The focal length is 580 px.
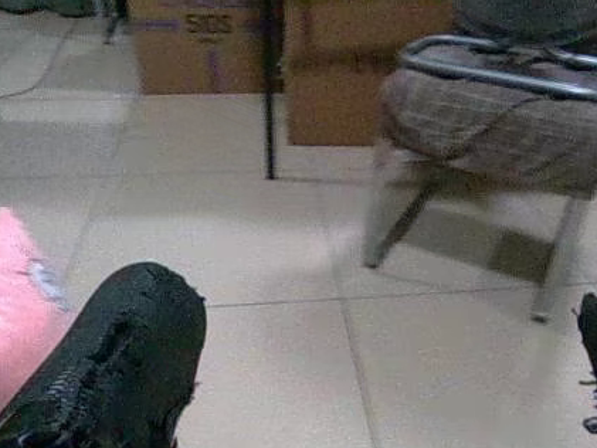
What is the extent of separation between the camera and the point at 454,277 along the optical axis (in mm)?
1135

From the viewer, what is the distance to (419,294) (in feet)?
3.595

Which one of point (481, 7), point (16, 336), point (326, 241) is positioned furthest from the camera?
point (326, 241)

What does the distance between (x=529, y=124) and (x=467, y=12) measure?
0.878 feet

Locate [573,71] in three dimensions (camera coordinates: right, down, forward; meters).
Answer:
(0.488, -0.270, 0.997)

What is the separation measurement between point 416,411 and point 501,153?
42.3 cm

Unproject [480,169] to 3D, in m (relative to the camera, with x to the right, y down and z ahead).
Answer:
(0.295, -0.088, 0.920)

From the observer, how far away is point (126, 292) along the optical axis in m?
0.087

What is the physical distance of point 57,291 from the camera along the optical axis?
0.718 meters

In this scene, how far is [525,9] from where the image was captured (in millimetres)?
924

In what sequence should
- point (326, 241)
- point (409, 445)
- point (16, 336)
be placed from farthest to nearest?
1. point (326, 241)
2. point (409, 445)
3. point (16, 336)

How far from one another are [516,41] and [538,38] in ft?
0.174

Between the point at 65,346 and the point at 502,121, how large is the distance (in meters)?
0.878

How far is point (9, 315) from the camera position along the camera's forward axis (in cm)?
60.6

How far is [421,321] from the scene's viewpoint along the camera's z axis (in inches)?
40.62

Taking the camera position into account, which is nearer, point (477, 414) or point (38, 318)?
point (38, 318)

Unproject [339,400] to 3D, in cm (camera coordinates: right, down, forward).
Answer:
(6.5, 27.8, 89.2)

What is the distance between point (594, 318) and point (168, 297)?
0.069 meters

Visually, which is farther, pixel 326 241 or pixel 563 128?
pixel 326 241

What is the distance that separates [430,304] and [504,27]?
1.669ft

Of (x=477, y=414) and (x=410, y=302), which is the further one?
(x=410, y=302)

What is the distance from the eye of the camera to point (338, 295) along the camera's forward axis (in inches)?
43.21

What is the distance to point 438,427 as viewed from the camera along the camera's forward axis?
33.21 inches
